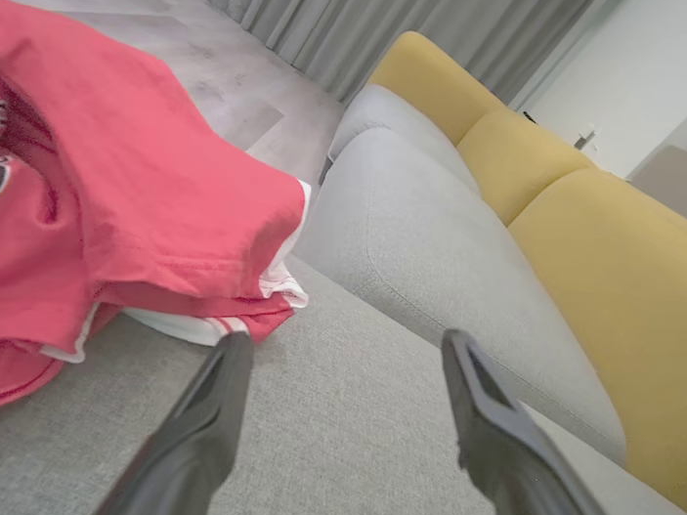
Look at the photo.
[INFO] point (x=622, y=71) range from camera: 229.3 centimeters
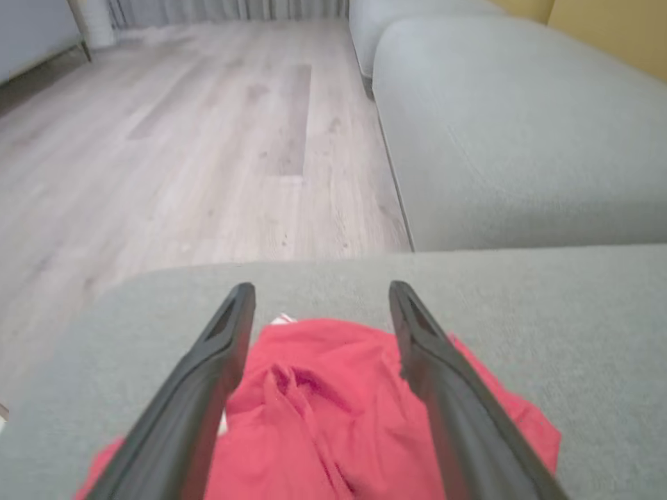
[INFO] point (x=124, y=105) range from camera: 157.4 centimeters
